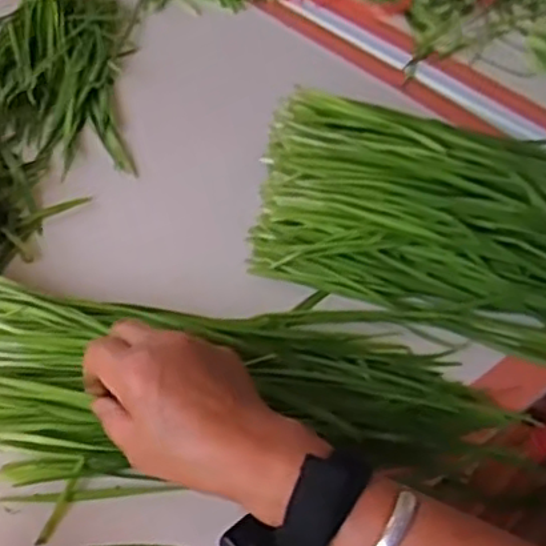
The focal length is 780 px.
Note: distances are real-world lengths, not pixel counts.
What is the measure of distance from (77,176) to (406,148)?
0.878ft

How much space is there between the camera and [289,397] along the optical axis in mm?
497

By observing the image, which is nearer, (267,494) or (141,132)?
(267,494)

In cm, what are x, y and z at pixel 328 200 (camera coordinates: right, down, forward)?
(3.7, -5.0, 60.8)

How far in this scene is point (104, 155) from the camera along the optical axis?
696 millimetres

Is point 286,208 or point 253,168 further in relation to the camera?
point 253,168

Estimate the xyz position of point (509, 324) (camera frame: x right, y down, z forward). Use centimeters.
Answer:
(17.4, 4.2, 63.1)

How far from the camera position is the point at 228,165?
699mm

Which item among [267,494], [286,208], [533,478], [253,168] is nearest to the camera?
[267,494]

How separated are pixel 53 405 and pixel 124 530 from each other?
0.288 feet

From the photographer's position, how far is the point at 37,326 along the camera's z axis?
1.587 ft

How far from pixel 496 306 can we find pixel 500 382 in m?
0.062

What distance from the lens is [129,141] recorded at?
72.4 centimetres

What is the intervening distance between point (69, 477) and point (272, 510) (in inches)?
5.44

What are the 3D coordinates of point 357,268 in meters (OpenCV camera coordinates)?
(0.061, -0.001, 0.620)

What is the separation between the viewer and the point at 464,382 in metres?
0.589

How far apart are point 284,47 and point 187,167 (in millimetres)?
249

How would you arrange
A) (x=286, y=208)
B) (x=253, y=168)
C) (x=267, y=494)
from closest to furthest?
(x=267, y=494)
(x=286, y=208)
(x=253, y=168)

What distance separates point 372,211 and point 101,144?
251mm

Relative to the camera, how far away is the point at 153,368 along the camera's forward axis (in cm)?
40.5

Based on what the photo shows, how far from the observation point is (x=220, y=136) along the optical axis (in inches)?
28.85

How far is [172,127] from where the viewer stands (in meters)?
0.744
